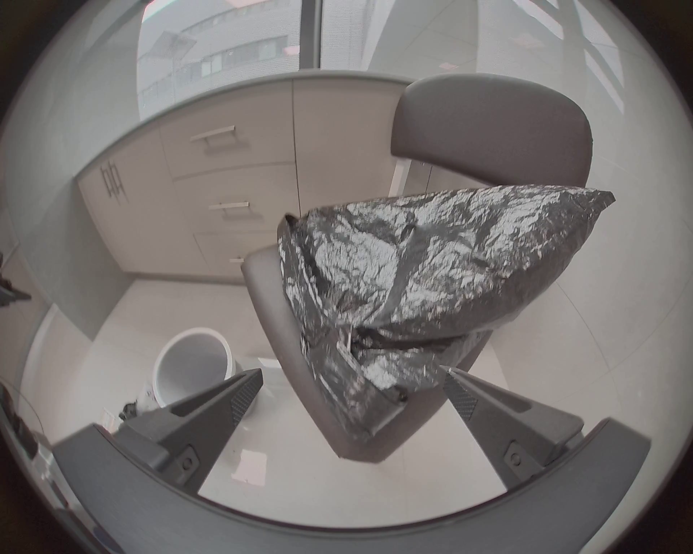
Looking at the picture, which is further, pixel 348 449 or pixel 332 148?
pixel 332 148

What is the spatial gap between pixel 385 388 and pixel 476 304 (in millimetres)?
101

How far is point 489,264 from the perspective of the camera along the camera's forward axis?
139 millimetres

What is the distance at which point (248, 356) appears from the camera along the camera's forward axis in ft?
1.99

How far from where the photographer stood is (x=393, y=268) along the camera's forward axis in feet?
0.70

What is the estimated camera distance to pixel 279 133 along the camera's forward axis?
0.39 meters

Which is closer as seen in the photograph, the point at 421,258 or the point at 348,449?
the point at 348,449

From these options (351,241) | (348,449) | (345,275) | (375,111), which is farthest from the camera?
(375,111)

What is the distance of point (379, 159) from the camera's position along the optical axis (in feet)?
1.47

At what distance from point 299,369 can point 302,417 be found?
1.499ft

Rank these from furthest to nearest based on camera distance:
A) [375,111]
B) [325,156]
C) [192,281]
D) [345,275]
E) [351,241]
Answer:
[192,281] > [325,156] > [375,111] > [351,241] > [345,275]

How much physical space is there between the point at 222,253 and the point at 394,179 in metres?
0.67

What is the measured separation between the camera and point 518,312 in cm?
14.0

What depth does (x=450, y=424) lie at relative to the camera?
1.536 ft

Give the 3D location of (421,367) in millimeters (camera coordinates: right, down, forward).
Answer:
(61, 74, 138)

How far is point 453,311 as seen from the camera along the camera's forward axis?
143mm

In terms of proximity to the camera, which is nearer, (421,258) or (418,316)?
(418,316)

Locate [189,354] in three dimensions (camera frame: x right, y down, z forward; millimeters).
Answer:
(-449, 221, 409)

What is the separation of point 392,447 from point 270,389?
0.54m

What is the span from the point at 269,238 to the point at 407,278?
56.4cm

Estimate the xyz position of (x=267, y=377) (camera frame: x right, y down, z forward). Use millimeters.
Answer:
(-269, 342, 560)

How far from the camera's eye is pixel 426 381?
5.18 inches

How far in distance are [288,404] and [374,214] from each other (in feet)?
1.95
